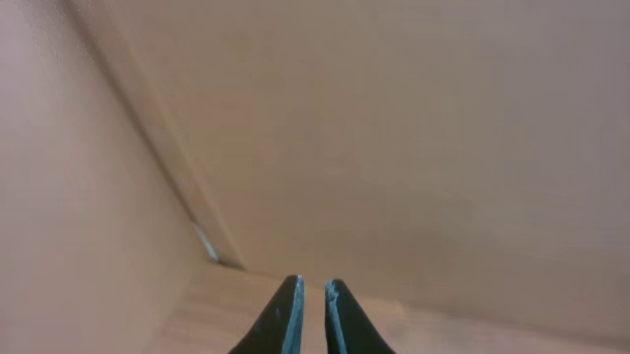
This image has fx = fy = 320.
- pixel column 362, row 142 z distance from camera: 0.41 m
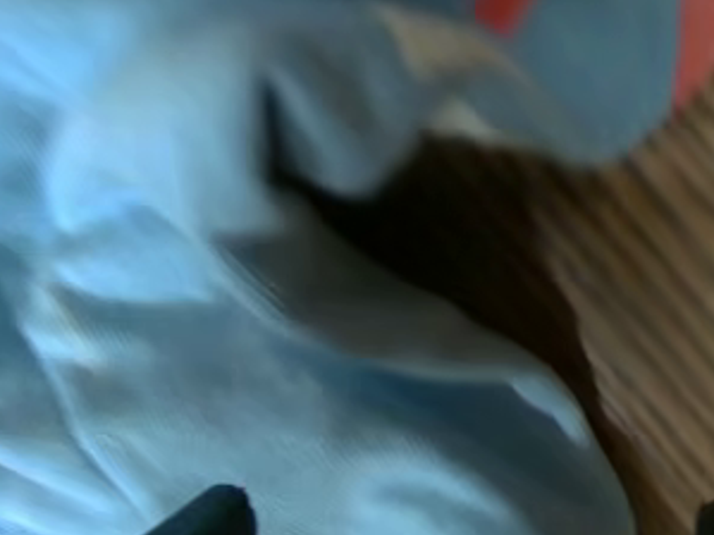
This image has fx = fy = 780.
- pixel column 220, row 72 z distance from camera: 0.10 m
